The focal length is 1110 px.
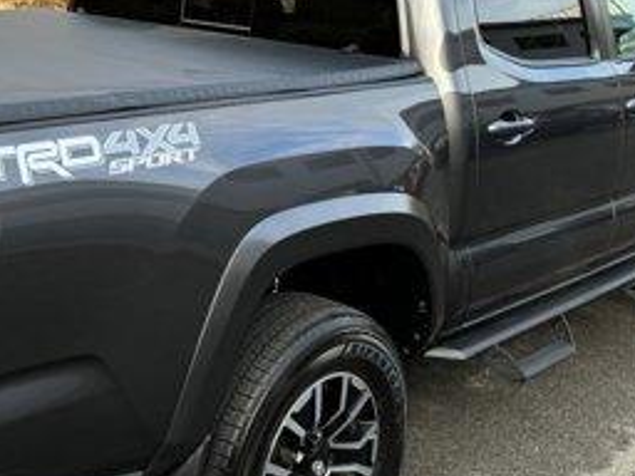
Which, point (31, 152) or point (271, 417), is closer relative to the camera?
point (31, 152)

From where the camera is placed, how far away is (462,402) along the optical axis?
4242mm

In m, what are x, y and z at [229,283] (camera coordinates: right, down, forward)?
(-0.20, 0.10, 2.51)

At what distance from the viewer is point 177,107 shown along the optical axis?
2417 millimetres

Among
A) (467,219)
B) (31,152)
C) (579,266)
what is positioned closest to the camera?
(31,152)

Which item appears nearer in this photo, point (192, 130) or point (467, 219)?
point (192, 130)

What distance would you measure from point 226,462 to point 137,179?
740 mm

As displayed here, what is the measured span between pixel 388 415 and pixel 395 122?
2.60ft

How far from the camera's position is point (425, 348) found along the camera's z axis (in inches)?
135

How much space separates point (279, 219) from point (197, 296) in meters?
0.30

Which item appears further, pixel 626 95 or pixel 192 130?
pixel 626 95

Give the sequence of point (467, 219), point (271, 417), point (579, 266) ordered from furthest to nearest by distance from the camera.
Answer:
point (579, 266), point (467, 219), point (271, 417)

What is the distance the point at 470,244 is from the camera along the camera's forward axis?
3409 mm

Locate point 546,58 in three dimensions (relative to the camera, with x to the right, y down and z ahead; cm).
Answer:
(75, -60, 373)

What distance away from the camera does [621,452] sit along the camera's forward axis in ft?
13.0

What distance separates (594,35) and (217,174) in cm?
204

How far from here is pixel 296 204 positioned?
2682mm

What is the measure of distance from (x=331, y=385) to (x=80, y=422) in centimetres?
85

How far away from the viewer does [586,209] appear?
3.98 meters

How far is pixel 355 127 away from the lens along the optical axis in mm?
2890

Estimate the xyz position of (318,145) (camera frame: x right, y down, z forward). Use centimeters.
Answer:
(0, -23, 276)

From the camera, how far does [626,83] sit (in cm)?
408

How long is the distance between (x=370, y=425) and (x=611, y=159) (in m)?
1.53
